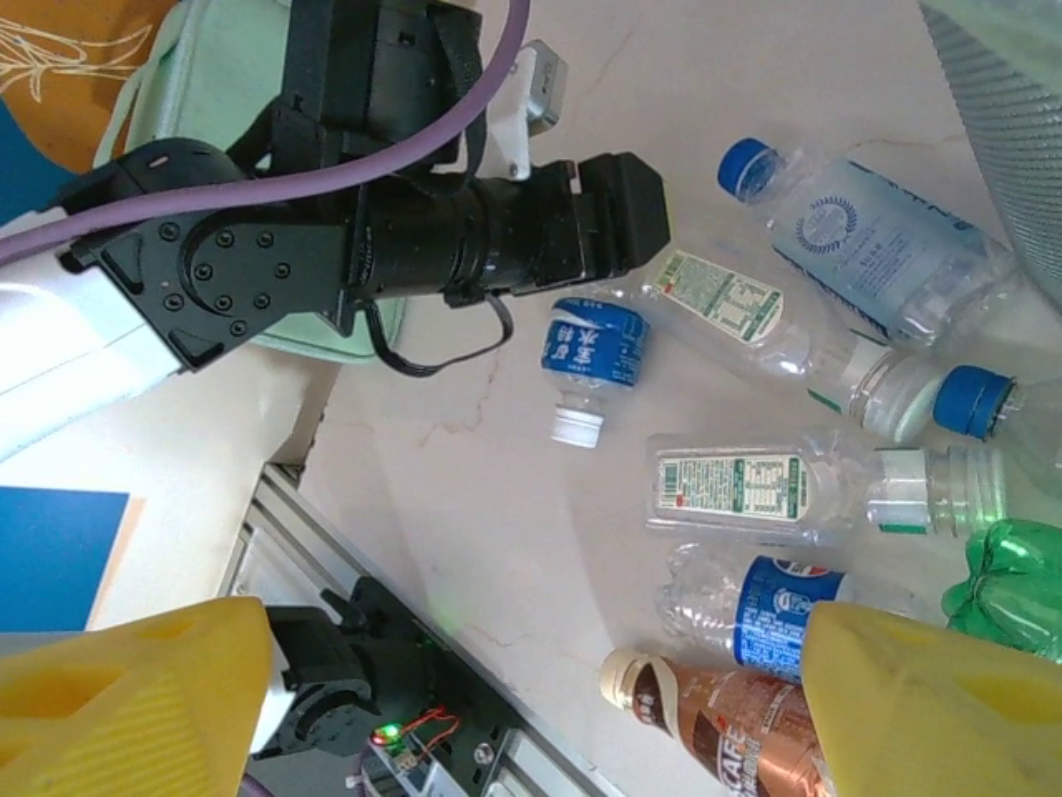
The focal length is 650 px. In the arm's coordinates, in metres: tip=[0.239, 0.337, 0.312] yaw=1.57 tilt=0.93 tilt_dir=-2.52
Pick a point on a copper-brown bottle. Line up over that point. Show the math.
Copper-brown bottle: pixel (742, 721)
Where the gripper would land: (902, 584)
Offset right in the image ≈ -0.064 m
Offset up in the image ≈ -0.062 m
Image right, in the arm's axes = (cos(yaw), sin(yaw)) = (cos(1.57), sin(1.57)) = (0.001, 1.000)
Image up, in the arm's axes = (-sin(yaw), cos(yaw)) = (-1.000, 0.001)
Move = offset right × image right + offset up × image up = -0.064 × (0.001, 1.000) + (-0.062) × (-1.000, 0.001) = (0.062, -0.064) m
New position = tip + move = (0.239, 0.337) + (0.062, -0.064) = (0.301, 0.273) m
Length of the move = √(0.062² + (-0.064)²) = 0.089 m
Already lined up (within 0.02 m)? 0.089 ≥ 0.02, so no
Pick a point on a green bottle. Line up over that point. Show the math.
Green bottle: pixel (1008, 605)
Where the gripper would land: (902, 584)
Offset right in the image ≈ 0.046 m
Offset up in the image ≈ -0.004 m
Image right, in the arm's axes = (cos(yaw), sin(yaw)) = (cos(1.57), sin(1.57)) = (0.001, 1.000)
Image up, in the arm's axes = (-sin(yaw), cos(yaw)) = (-1.000, 0.001)
Move = offset right × image right + offset up × image up = 0.046 × (0.001, 1.000) + (-0.004) × (-1.000, 0.001) = (0.004, 0.046) m
New position = tip + move = (0.239, 0.337) + (0.004, 0.046) = (0.243, 0.383) m
Length of the move = √(0.004² + 0.046²) = 0.046 m
Already lined up (within 0.02 m)? 0.046 ≥ 0.02, so no
